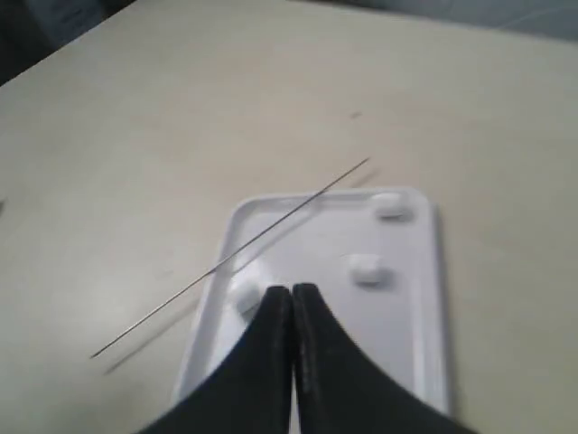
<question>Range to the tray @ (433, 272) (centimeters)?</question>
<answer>The image puts the tray @ (433, 272) at a depth of 38.1 centimetres.</answer>
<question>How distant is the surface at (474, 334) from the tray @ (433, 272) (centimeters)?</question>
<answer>Between the tray @ (433, 272) and the surface at (474, 334), the distance is 5.7 centimetres.</answer>
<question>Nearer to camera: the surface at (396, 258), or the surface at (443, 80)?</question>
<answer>Comparing the surface at (396, 258) and the surface at (443, 80), the smaller distance from the camera belongs to the surface at (396, 258).</answer>
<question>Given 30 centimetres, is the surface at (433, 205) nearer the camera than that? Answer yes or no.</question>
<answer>no</answer>
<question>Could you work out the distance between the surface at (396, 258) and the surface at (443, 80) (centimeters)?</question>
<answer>Taking depth into account, the surface at (396, 258) and the surface at (443, 80) are 29.8 centimetres apart.</answer>
